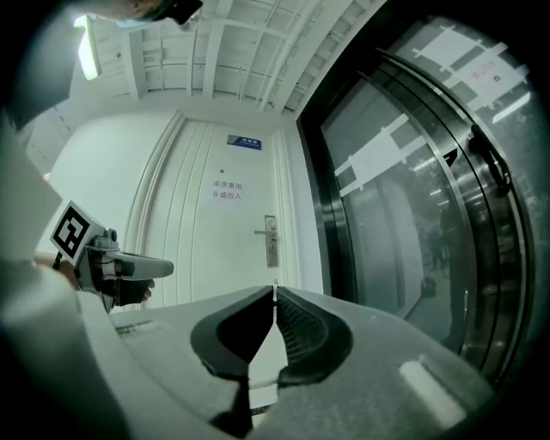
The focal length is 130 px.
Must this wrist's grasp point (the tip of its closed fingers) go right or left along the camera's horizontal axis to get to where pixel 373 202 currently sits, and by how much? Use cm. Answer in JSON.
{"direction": "right", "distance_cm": 57.7}

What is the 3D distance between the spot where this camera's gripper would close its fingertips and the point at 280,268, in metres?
0.720

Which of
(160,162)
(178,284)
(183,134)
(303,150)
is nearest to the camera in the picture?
(178,284)

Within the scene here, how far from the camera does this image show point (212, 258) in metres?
0.644

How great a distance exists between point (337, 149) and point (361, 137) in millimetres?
222

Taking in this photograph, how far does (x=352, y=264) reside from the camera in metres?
0.756

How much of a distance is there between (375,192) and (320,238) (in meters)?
0.466

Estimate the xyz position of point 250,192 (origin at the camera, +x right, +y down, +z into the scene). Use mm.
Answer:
(-169, -170, 831)

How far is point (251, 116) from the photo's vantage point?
0.997m

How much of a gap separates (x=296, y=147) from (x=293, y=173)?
0.319 m

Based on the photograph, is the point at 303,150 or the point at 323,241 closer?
the point at 323,241

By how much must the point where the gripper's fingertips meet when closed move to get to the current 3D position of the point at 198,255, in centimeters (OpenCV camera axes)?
(-40.5, 14.4, 51.1)

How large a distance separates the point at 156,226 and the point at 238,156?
688mm

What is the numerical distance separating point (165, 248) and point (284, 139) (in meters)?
1.193

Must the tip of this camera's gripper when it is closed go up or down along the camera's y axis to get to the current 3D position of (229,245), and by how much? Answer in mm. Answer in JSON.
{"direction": "down", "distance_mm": 97}

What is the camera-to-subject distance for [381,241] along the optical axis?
60.3 cm

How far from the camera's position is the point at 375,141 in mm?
608

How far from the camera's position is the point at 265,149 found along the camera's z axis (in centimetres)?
97.7

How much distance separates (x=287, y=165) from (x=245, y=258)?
0.735 m

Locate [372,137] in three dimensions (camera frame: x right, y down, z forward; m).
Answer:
(0.602, -0.507, 0.622)

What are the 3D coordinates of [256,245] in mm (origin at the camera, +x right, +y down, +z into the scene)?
(-119, 159, 761)

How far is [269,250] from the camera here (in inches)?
30.60

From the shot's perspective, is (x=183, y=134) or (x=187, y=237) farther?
(x=183, y=134)

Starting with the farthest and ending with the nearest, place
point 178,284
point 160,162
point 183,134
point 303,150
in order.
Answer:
point 303,150, point 183,134, point 160,162, point 178,284

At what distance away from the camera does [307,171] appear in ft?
3.476

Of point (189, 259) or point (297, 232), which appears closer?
point (189, 259)

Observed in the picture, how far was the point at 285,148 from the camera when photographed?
3.316ft
